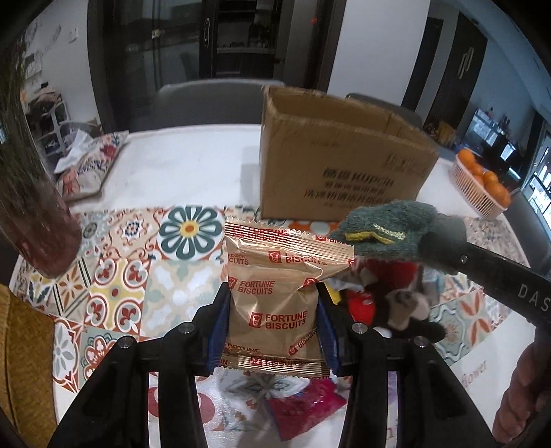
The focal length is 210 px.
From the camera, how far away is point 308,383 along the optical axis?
0.172 m

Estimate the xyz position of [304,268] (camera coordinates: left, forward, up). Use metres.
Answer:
(-0.014, 0.101, -0.021)

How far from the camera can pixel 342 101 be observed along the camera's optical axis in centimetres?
30.1

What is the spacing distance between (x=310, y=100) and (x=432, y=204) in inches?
14.16

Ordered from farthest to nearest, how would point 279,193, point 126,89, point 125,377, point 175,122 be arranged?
point 126,89
point 175,122
point 279,193
point 125,377

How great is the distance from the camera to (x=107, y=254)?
9.18 inches

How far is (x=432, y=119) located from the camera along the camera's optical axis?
6.431ft

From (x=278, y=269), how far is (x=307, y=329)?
3.3cm

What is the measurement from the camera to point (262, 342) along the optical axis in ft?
0.291

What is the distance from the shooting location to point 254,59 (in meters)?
2.351

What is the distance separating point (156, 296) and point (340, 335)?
0.219 metres

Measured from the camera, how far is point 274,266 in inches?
4.00

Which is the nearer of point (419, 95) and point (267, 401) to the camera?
point (267, 401)

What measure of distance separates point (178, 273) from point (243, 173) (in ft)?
0.687

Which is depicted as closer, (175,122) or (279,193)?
(279,193)

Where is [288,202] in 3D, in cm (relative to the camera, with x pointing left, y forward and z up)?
(-1.7, 27.6, 2.8)

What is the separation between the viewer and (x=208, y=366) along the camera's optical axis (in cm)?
6.2

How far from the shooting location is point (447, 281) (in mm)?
268

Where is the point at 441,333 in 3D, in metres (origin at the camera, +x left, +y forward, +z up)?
(-0.185, 0.160, -0.118)

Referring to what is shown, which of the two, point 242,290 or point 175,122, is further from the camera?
point 175,122

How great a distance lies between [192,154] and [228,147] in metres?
0.076

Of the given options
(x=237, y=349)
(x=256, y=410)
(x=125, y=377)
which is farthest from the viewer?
(x=256, y=410)

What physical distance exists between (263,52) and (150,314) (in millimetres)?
3256
